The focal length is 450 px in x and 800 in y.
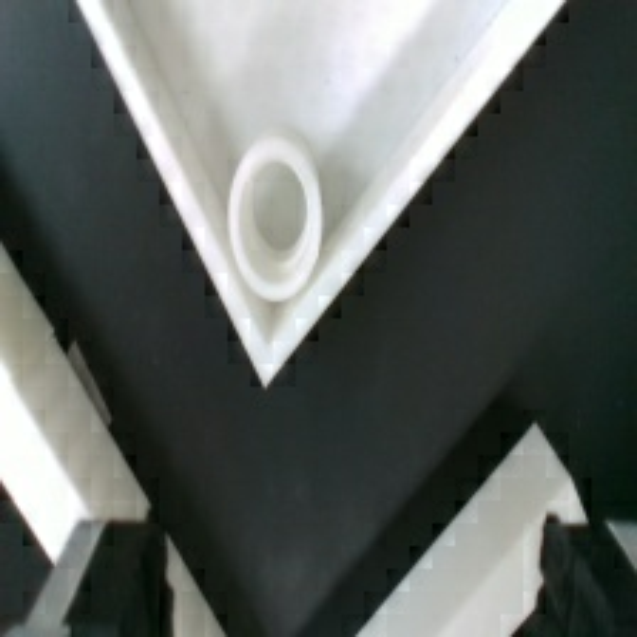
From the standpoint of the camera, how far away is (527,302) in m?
0.191

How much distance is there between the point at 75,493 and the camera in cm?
16.8

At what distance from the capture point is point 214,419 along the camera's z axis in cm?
19.4

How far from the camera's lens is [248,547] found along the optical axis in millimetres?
204

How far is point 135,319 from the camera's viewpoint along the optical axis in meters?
0.186

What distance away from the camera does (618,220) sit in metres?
0.189

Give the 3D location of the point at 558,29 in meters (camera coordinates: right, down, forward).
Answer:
(0.092, -0.062, 0.175)

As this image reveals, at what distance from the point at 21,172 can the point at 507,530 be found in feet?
0.684

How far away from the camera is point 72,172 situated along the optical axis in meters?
0.175

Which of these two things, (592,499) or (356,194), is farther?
(592,499)

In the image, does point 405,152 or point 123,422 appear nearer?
point 405,152

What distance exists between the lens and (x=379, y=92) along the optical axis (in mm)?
174

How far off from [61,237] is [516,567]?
0.196 metres

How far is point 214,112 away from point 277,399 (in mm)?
71

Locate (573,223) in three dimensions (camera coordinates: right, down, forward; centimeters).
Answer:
(10.4, -2.1, 18.8)

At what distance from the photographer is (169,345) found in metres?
0.188

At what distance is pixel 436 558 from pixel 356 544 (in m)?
0.035

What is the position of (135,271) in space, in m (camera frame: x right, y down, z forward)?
(-0.076, -0.010, 0.182)

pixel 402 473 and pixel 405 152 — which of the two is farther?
pixel 402 473

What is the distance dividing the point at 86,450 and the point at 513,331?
0.177 meters

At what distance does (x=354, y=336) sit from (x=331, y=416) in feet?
0.074
